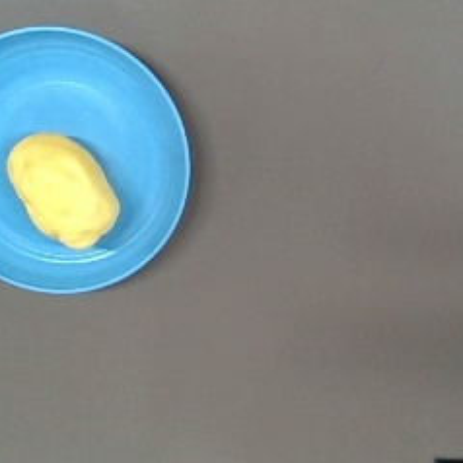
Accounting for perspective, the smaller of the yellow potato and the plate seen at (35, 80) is the yellow potato.
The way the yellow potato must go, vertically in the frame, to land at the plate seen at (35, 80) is up.
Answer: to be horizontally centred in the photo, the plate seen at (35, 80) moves right.
